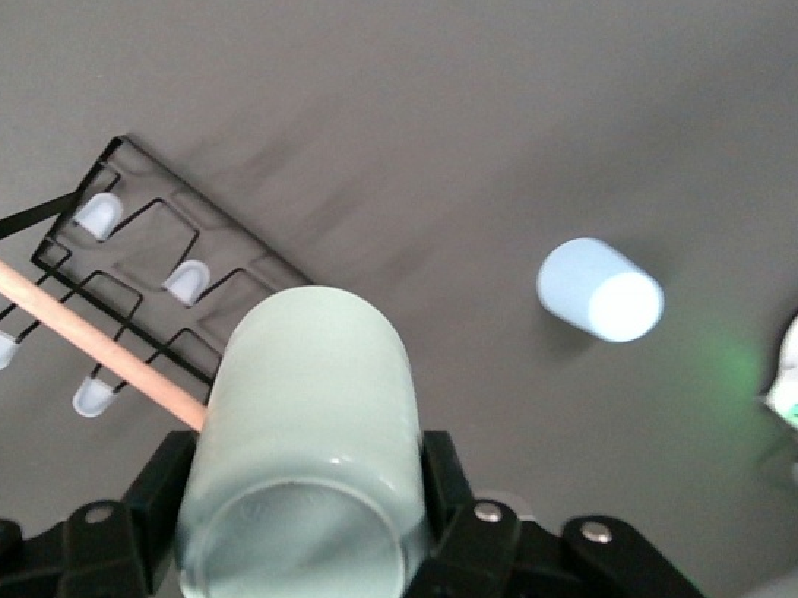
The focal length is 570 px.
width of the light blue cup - 6.8 cm
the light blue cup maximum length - 10.6 cm
